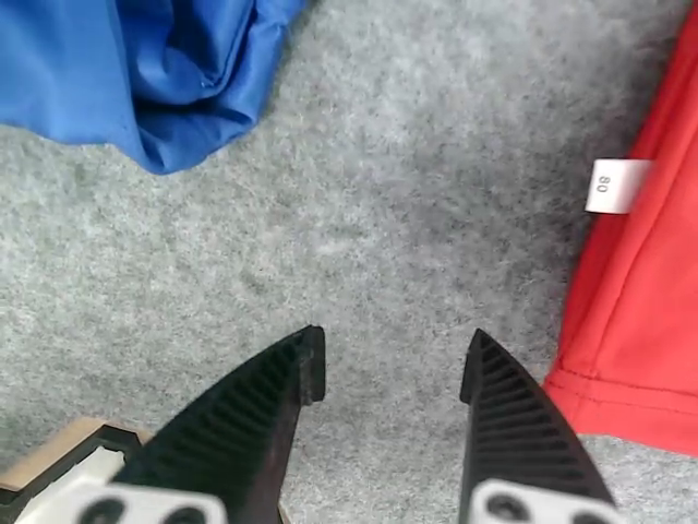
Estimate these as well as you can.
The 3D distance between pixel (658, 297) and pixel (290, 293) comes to 11.3 cm.
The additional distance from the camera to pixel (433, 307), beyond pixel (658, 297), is 3.3 cm.
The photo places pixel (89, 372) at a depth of 18.4 cm.
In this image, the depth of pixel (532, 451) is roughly 8.7 cm.
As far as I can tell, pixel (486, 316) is 17.5 cm from the camera.
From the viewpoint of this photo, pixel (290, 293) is 17.1 cm away.
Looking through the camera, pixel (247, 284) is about 16.9 cm away.
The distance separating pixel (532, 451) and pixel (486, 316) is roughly 9.0 cm.
